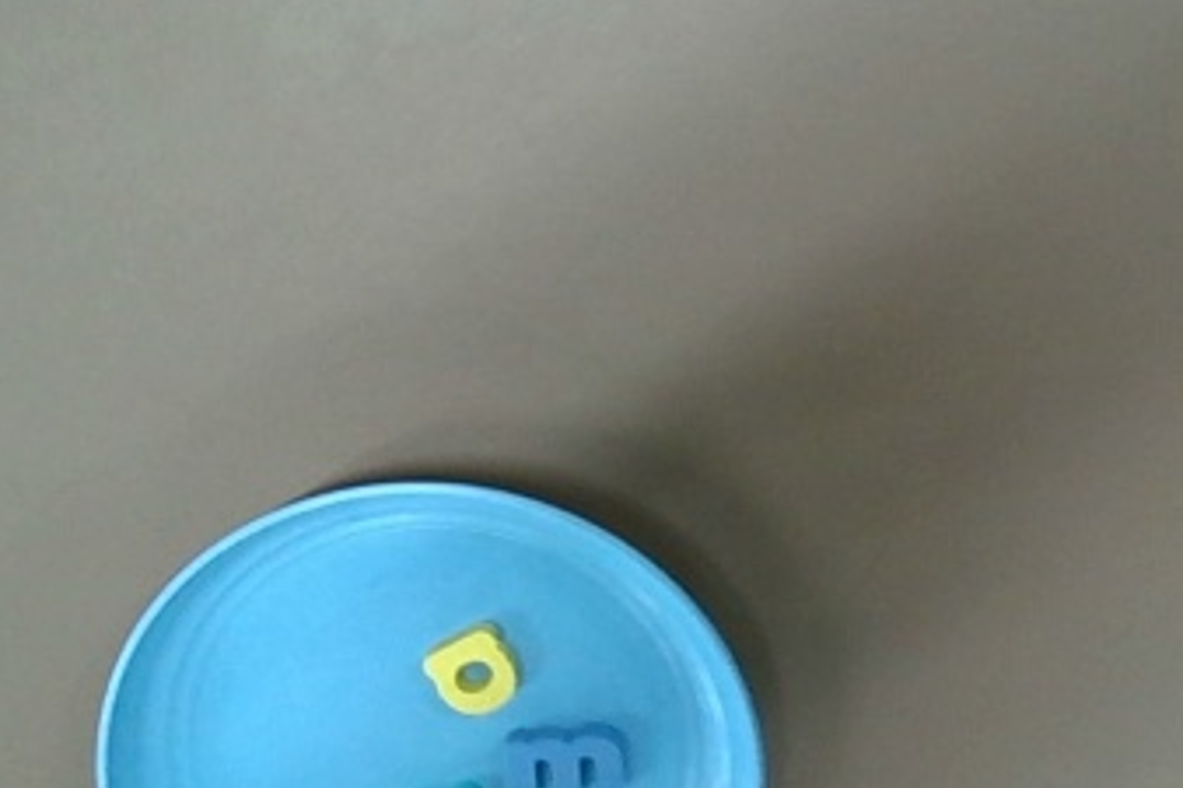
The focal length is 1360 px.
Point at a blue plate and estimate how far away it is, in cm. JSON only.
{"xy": [271, 719], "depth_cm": 41.7}
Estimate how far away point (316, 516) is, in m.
0.389
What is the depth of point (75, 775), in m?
0.425
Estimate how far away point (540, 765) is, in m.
0.426
